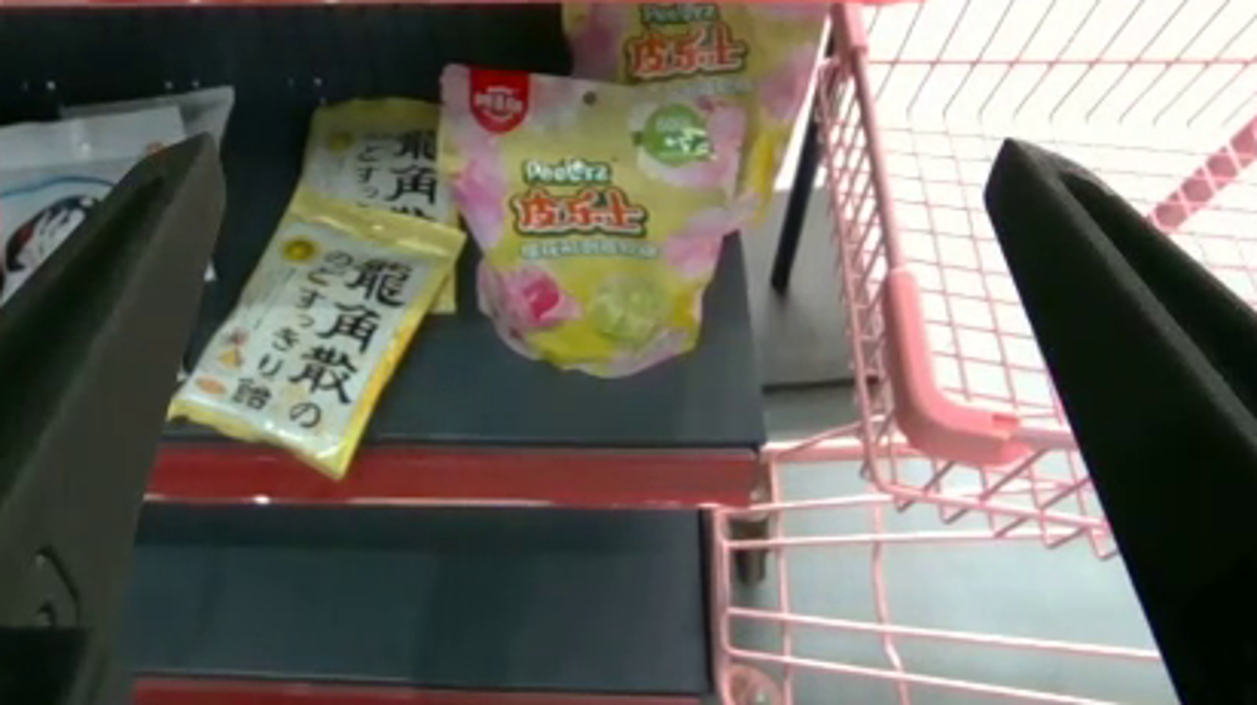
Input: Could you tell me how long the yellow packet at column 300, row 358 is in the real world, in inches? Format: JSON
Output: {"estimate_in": 7.2}
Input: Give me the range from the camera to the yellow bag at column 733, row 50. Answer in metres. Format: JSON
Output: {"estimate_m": 0.650}
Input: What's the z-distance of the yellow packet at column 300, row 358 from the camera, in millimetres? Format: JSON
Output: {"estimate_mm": 650}
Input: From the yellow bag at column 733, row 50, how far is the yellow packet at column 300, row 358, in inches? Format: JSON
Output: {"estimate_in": 13.5}
